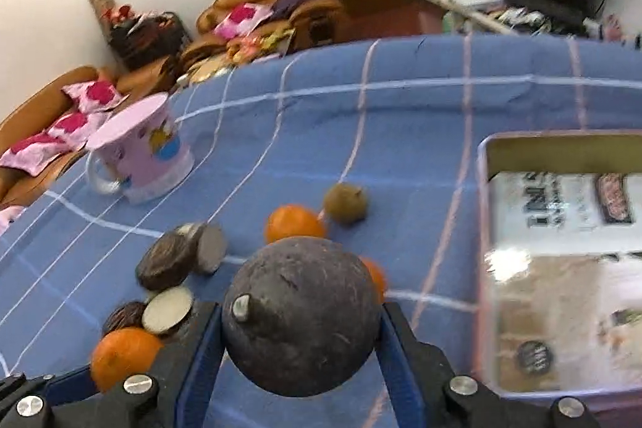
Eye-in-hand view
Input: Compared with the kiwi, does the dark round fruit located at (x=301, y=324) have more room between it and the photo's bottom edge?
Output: no
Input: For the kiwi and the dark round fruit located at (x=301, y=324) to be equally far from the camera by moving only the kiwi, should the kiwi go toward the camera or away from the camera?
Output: toward the camera
